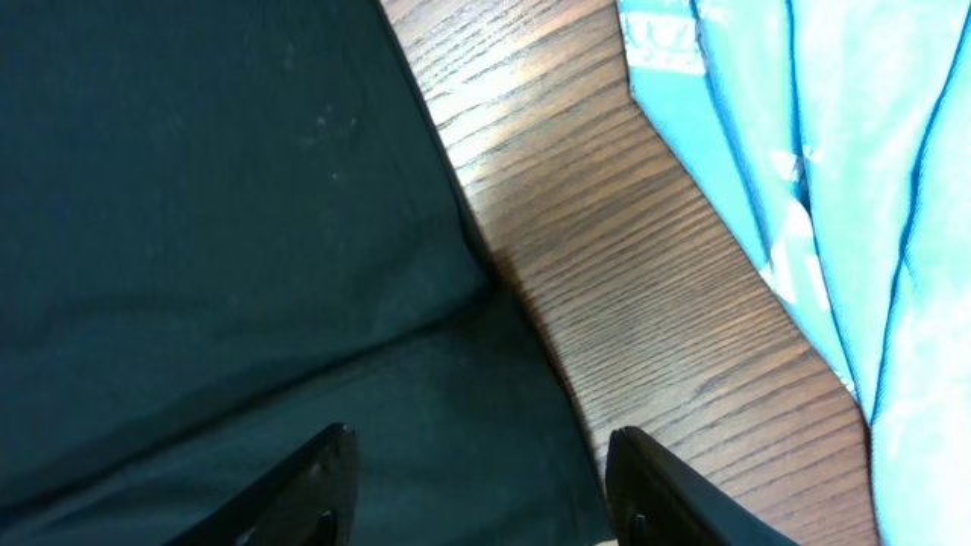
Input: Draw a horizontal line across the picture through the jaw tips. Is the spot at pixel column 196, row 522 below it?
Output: Yes.
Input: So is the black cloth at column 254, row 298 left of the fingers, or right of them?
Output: Left.
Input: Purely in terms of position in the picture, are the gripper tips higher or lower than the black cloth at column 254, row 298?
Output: Lower.
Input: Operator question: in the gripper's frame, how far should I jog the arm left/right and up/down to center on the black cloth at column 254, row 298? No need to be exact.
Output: 10 centimetres left / 3 centimetres down.
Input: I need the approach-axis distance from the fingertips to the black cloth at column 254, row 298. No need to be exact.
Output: Roughly 13 centimetres.
